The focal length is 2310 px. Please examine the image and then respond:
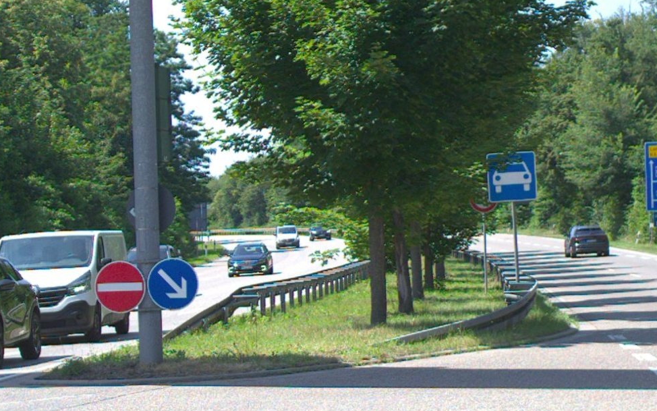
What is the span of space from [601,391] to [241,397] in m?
3.53

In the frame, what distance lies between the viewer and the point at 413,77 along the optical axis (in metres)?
32.4

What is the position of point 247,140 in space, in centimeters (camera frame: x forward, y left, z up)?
(3391, 118, 94)

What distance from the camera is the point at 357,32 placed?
106 ft

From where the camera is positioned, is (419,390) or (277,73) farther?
(277,73)

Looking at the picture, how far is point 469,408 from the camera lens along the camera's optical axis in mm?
20456

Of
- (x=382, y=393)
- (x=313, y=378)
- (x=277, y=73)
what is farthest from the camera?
(x=277, y=73)

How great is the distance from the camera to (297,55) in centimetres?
3331

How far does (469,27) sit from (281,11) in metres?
2.85

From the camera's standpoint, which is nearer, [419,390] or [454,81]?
[419,390]

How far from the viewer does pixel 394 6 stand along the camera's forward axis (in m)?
32.8

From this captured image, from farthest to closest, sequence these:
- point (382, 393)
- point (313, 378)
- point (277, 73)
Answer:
point (277, 73)
point (313, 378)
point (382, 393)

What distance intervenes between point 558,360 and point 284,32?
7.60 metres

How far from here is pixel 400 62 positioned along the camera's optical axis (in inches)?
1240

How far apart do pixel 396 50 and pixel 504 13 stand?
5224mm

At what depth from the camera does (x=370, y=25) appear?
3250cm

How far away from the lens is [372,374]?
1009 inches

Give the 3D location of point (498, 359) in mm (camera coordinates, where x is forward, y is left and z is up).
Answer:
(28472, -2095, -1885)

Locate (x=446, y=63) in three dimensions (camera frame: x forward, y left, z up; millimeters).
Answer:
(33417, -1702, 2026)

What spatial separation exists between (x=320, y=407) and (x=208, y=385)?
3.59 metres

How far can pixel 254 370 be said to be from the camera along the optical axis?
25701mm

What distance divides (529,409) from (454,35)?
513 inches

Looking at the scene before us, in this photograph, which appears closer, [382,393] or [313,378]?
[382,393]
